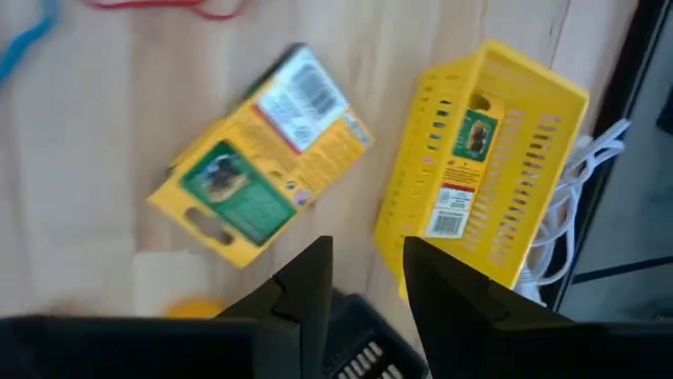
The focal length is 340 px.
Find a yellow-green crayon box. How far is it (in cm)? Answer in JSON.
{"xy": [256, 170], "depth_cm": 18.9}
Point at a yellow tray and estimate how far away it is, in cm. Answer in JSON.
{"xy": [545, 101], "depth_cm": 23.4}
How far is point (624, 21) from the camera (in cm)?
31.2
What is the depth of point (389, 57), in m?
0.217
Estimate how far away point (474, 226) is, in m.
0.279
